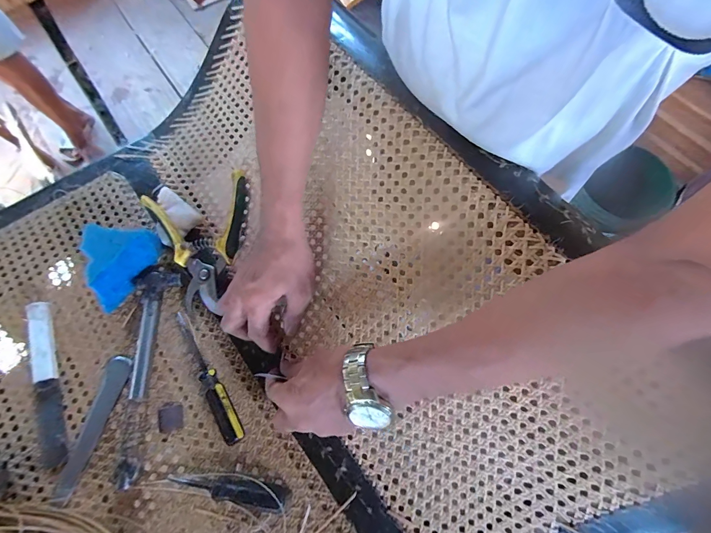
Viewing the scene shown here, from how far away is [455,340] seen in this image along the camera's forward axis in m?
0.270

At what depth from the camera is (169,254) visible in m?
0.445

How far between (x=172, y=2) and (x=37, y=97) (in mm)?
883

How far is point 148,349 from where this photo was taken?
1.274 feet

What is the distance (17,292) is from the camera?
1.375 feet

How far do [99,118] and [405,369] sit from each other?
6.177ft

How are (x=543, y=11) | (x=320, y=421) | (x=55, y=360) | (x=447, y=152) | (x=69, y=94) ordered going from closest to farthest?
(x=543, y=11) → (x=320, y=421) → (x=447, y=152) → (x=55, y=360) → (x=69, y=94)

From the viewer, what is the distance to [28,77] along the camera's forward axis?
1.075 meters

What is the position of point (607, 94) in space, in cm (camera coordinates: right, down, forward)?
(20.2, -13.8, 25.9)

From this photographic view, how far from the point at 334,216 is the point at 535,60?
0.236 metres

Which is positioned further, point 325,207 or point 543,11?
point 325,207

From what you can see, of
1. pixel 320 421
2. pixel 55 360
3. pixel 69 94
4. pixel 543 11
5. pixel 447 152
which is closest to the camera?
pixel 543 11

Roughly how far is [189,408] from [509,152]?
45.2 cm

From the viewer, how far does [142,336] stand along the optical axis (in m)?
0.393

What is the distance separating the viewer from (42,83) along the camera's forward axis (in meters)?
1.137

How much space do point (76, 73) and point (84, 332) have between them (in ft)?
6.057

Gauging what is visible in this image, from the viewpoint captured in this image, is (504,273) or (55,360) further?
(55,360)

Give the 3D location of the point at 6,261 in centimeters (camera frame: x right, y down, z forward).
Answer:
(-46.7, -0.6, 43.3)

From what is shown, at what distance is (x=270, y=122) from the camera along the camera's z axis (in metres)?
0.318

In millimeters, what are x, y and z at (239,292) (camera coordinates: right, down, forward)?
(-127, 29, 354)

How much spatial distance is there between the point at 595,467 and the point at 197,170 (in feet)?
1.897

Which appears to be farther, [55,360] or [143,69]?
[143,69]

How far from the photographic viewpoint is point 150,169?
0.486m
